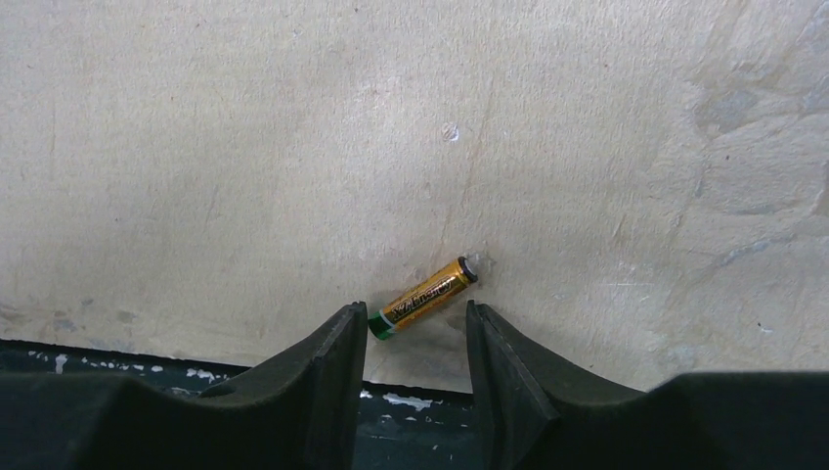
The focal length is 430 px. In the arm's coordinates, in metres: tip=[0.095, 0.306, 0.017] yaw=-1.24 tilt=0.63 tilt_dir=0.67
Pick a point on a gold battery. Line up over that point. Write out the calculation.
Gold battery: at (456, 276)
Going straight down, the gripper lands at: (418, 313)
Gap right in the picture ≈ 0.012 m
Gap up in the picture ≈ 0.014 m
Picture right, in the arm's axes = (cos(yaw), sin(yaw)) = (cos(-1.24), sin(-1.24)) = (0.325, -0.946)
Picture up, in the arm's axes = (-sin(yaw), cos(yaw)) = (0.946, 0.325)
Move = gap right · picture right + gap up · picture up = 0.012 · (0.325, -0.946) + 0.014 · (0.946, 0.325) = (0.017, -0.007) m
Target = tip + move = (0.095, 0.306) + (0.017, -0.007) = (0.112, 0.299) m
Distance to move = √(0.017² + (-0.007)²) = 0.018 m
Already lined up (within 0.02 m)? 0.018 < 0.02, so yes
